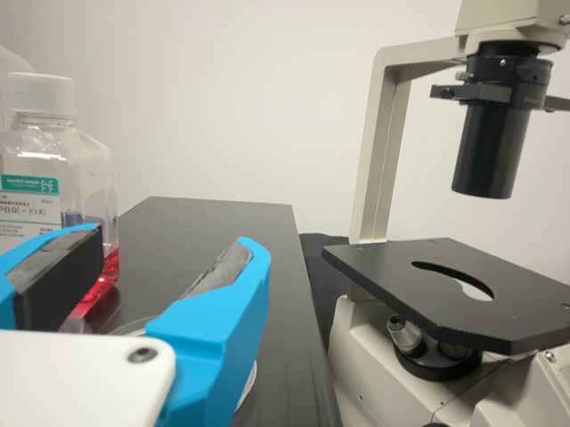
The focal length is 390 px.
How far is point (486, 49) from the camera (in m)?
0.286
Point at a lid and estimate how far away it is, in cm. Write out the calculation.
Pixel: (36, 93)
Endpoints: (39, 114), (43, 74)
Size in the image = sqrt((43 - 39)^2 + (114 - 74)^2) = 40 px
Real size ≈ 2.6 cm
Distance = focal length * real size / size in the image = 390 * 2.6 / 40 = 25.4 cm
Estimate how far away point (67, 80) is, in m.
0.268
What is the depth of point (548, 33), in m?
0.257
